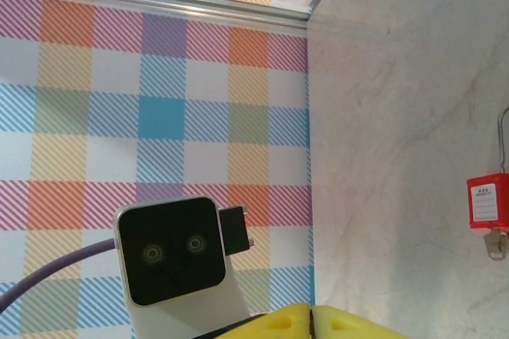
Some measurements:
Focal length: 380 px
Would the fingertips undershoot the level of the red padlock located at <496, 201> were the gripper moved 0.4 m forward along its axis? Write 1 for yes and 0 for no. 0
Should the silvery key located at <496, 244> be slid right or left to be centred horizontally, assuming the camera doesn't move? left
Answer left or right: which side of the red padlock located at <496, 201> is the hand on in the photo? left
